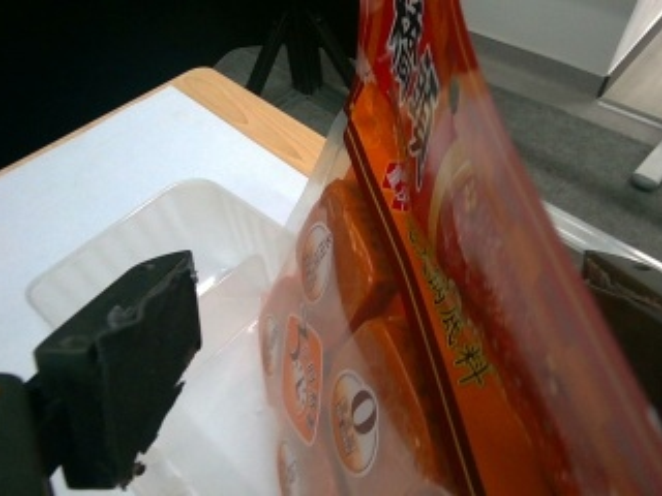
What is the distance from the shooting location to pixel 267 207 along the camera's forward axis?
0.408m

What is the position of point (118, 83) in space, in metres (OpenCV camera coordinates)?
(-0.551, -0.428, 1.182)

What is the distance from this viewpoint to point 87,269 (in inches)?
10.96

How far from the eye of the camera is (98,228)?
15.99 inches

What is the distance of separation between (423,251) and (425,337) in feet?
0.091

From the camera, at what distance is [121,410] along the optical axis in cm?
6.8

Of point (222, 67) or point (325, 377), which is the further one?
point (222, 67)

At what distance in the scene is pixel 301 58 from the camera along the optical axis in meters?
1.480

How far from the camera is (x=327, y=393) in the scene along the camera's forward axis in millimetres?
176

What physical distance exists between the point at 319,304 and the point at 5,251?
13.74 inches

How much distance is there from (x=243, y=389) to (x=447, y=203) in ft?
0.761

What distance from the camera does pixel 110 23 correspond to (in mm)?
1088

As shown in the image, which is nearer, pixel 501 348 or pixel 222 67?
pixel 501 348

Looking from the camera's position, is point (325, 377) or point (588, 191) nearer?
point (325, 377)

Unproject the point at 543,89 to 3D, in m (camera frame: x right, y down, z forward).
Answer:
(0.733, -0.546, 1.519)

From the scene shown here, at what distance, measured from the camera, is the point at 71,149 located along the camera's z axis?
0.476 metres

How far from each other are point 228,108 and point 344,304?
1.370 ft

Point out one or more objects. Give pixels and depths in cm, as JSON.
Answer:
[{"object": "bag", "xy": [447, 271], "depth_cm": 12.8}, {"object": "tray", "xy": [118, 249], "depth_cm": 28.8}]
